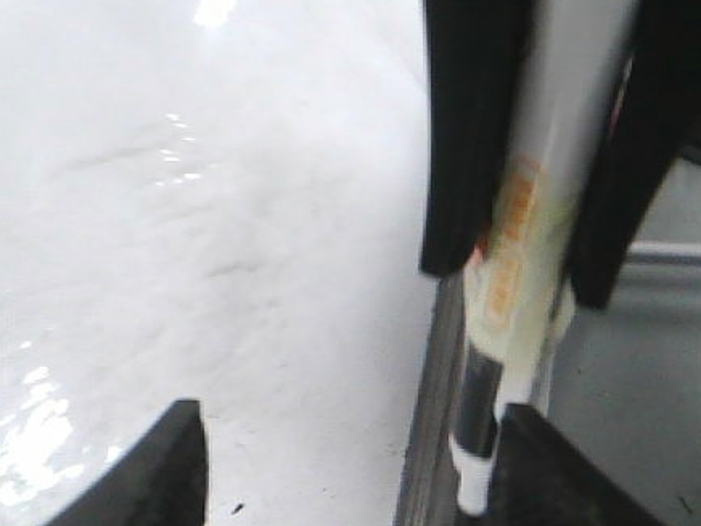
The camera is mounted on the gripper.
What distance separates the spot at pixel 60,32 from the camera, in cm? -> 26.8 centimetres.
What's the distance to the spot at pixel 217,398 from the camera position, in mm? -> 256 millimetres.
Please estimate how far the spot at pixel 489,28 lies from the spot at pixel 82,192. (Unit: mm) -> 178 millimetres.
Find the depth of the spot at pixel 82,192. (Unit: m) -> 0.257 metres.
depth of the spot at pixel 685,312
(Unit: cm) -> 116.6 centimetres.
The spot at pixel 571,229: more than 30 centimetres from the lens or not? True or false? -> False.
